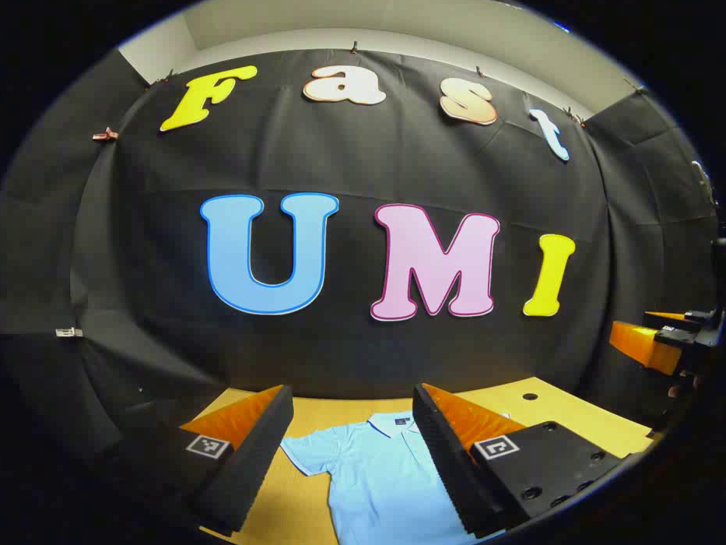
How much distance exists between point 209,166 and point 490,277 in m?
0.785

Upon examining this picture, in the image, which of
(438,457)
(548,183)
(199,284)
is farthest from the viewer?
(548,183)

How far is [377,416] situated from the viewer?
0.525 meters

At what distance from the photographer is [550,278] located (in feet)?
1.986

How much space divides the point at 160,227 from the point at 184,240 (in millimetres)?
96

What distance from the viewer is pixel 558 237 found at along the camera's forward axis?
1.981ft

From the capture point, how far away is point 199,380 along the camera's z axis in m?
0.557

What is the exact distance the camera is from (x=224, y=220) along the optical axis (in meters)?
0.498

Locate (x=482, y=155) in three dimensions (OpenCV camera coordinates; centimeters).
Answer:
(33.7, -37.4, 57.1)

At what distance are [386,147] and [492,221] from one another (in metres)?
0.346

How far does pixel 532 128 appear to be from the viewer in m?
0.585

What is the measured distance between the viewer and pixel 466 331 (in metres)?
0.599

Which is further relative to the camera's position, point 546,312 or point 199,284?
point 546,312

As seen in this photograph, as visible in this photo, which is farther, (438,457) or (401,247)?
(401,247)

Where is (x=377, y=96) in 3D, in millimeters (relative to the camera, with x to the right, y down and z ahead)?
(47, -566, 536)

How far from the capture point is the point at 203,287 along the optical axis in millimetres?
511

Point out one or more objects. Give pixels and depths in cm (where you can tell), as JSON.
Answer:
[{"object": "light blue polo shirt", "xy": [380, 474]}, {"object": "black cloth wall", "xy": [356, 349], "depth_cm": 58.3}, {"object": "wooden table", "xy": [557, 411]}]

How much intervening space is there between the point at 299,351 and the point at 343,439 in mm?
267
